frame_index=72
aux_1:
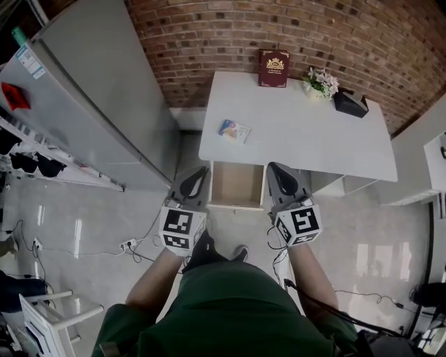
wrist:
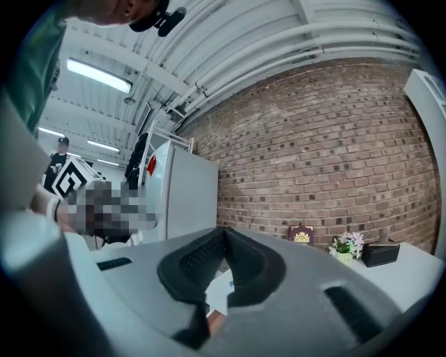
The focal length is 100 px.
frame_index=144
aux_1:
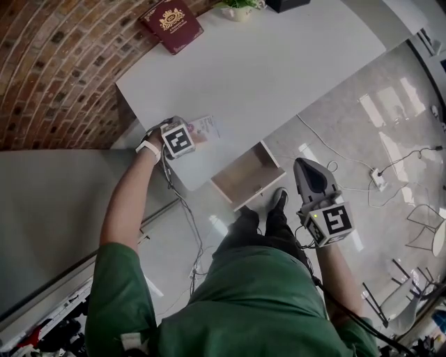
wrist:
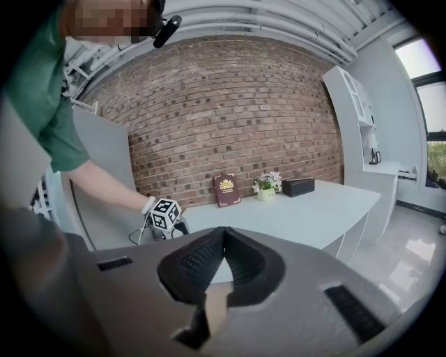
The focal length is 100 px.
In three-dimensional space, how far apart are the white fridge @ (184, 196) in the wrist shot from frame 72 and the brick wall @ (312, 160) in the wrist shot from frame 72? About 96.5 cm
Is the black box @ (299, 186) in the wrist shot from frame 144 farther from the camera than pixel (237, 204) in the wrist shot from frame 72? No
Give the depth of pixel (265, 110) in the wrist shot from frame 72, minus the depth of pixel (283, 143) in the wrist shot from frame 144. 13.0 cm
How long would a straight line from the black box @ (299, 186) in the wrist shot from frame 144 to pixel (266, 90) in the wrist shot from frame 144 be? About 84.8 cm
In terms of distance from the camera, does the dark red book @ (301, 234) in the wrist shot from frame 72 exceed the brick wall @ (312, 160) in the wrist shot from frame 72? No
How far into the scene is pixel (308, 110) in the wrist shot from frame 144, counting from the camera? About 78.3 cm
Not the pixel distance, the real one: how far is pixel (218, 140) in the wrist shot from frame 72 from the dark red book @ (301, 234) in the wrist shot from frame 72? About 122.8 cm
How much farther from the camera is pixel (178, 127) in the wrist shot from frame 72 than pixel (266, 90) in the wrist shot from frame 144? 135.2 cm
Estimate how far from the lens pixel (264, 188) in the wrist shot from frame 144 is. About 66.5 cm
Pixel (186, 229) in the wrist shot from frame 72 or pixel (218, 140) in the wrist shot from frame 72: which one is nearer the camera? Pixel (186, 229) in the wrist shot from frame 72
